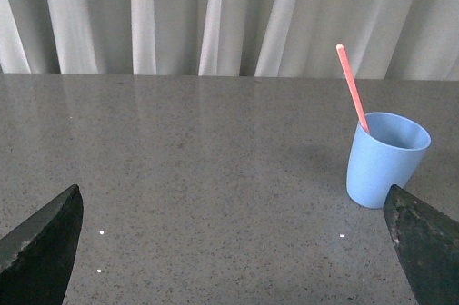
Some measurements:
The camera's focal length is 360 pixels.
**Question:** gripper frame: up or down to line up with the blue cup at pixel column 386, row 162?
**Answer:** down

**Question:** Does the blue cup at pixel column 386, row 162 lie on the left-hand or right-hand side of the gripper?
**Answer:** right

